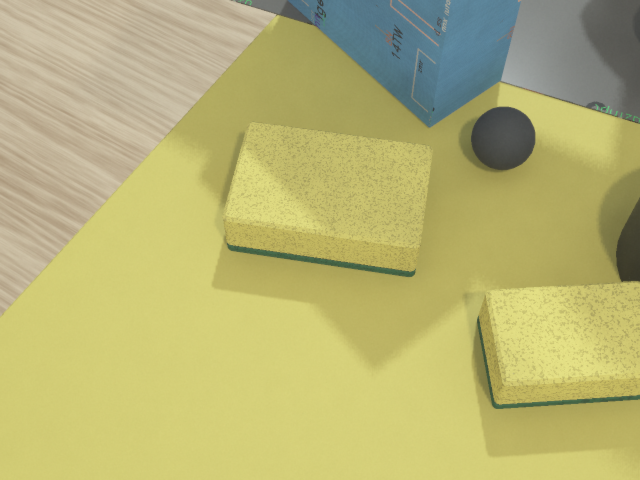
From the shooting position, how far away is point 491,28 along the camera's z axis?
0.55m

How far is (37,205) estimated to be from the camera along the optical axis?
1.36 m

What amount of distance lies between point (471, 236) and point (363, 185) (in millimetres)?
77

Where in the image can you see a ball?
[503, 138]

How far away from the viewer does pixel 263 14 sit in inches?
62.19

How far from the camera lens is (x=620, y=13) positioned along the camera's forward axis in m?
0.65

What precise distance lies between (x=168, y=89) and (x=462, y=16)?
1036mm

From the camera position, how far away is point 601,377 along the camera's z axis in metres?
0.46

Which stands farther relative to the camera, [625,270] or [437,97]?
[437,97]

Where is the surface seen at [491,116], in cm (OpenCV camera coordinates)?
(10.5, -7.6, 54.8)

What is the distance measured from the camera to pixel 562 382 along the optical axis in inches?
18.12

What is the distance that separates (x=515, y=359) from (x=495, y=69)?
217 mm

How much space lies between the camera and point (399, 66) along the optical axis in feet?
1.89

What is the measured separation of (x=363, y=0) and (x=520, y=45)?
130 millimetres

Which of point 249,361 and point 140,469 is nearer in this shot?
point 140,469

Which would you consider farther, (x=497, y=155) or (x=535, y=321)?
(x=497, y=155)

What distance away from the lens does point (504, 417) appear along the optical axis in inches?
19.09

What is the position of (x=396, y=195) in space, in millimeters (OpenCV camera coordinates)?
(44, -26, 518)
